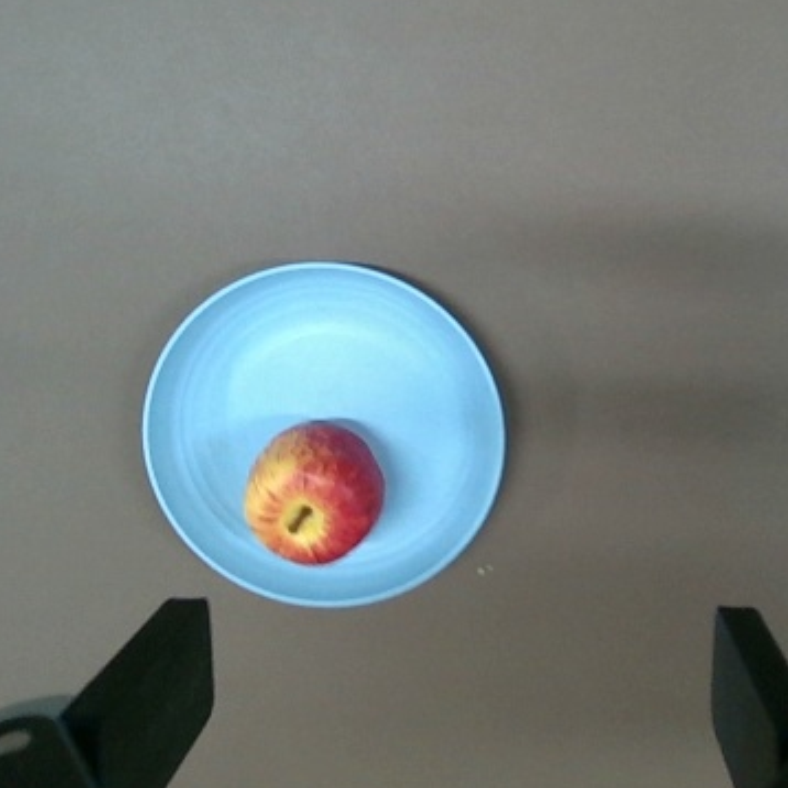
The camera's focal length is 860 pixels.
[request] I'm wondering whether the blue plate is less wide than 9 cm.
[reply] No.
[request] How much distance separates the camera from the blue plate?
[reply] Roughly 48.2 cm.
[request] I'm wondering how far the apple @ (313, 505) is from the blue plate @ (318, 340).
[reply] Roughly 9.5 cm.
[request] Do you know how wide the apple @ (313, 505) is?
[reply] Roughly 7.3 cm.
